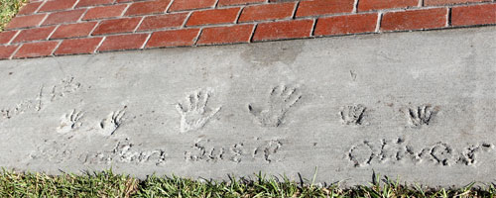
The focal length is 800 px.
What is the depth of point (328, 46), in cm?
242.1
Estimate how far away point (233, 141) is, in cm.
219.7
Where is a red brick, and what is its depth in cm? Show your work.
Location: (415, 19)
Edges: (381, 23), (445, 17)
Size in pixels = sqrt((445 - 381)**2 + (23 - 17)**2) = 64 px
True size ~ 19.5 cm
Distance from the camera = focal length * true size / size in pixels = 800 * 19.5 / 64 = 243.8 cm
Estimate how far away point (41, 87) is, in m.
2.634
